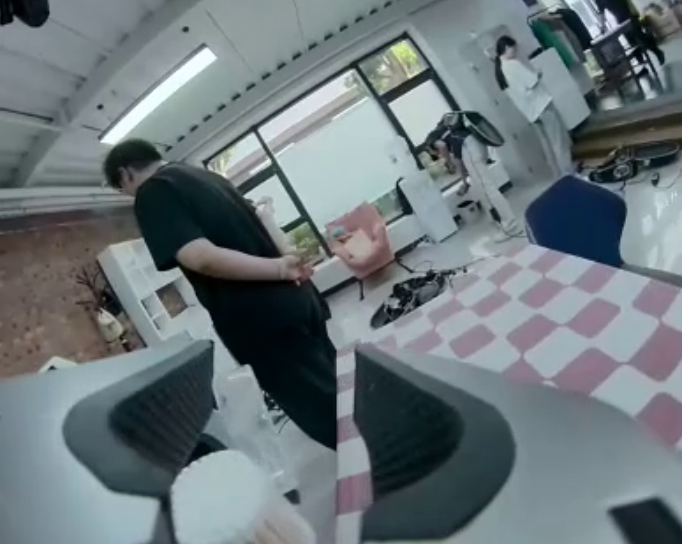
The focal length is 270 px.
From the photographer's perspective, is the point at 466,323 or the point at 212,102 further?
the point at 212,102

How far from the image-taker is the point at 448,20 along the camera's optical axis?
2.50 m

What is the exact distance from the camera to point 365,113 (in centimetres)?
317.7

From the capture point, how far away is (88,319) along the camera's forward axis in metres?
1.97

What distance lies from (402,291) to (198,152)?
3190mm

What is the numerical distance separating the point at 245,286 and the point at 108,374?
71.7 cm

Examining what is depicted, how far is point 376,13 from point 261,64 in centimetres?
168.8

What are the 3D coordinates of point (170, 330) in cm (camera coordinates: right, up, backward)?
(-183.7, -72.1, -258.4)

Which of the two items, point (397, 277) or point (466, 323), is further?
point (397, 277)

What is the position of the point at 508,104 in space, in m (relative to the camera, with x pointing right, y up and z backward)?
(2.020, 1.774, -2.520)

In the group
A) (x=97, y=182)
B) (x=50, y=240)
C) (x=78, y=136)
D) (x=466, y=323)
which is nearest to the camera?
(x=466, y=323)

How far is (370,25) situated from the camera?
99.04 inches

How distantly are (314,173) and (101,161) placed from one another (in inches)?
107.82

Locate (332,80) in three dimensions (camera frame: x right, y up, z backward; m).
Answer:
(-0.021, 2.560, -3.013)

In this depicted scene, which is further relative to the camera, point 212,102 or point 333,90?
point 333,90

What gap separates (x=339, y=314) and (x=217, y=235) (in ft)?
7.68

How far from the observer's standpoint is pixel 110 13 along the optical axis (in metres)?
0.73

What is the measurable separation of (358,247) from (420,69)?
254.9 centimetres

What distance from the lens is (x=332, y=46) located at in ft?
8.55

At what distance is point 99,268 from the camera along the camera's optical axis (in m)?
2.27

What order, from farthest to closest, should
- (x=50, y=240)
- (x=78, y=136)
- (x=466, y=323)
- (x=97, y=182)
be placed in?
(x=97, y=182) → (x=50, y=240) → (x=78, y=136) → (x=466, y=323)

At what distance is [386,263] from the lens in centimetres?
306.2

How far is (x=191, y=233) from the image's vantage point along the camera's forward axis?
2.196 feet
